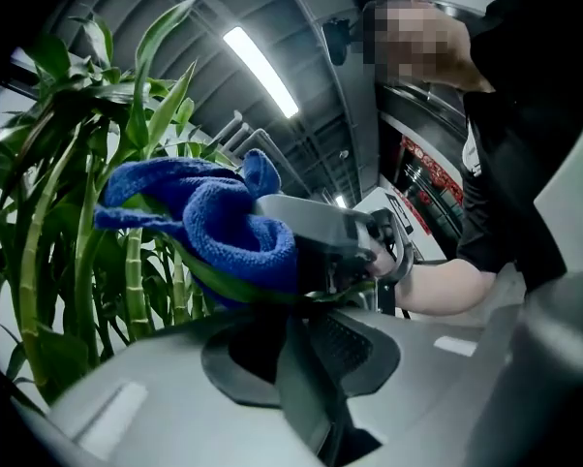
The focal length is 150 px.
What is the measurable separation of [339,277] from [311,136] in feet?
8.263

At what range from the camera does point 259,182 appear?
0.096 m

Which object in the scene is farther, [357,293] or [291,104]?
[291,104]

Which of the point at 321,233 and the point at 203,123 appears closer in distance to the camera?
the point at 321,233

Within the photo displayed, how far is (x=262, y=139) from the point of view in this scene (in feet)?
5.179

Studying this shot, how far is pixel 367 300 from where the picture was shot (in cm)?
10.8

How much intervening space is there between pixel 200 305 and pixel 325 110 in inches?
102.46

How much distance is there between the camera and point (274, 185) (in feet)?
0.337

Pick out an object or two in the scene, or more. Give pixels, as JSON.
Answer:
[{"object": "long green leaf", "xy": [229, 280]}, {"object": "ceiling strip light", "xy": [263, 72]}, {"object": "cloth", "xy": [210, 217]}]

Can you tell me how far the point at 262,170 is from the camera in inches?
3.79

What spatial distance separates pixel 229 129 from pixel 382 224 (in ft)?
5.838

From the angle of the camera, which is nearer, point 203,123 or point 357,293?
point 357,293

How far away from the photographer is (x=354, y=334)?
63mm

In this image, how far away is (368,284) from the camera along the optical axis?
114 millimetres

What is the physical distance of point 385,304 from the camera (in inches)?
4.20

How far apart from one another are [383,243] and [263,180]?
127 millimetres

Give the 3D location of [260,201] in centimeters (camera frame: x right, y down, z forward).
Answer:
(-1.9, -2.0, 8.6)

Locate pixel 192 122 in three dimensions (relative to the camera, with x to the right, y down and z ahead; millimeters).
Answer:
(-1218, -1344, 1322)
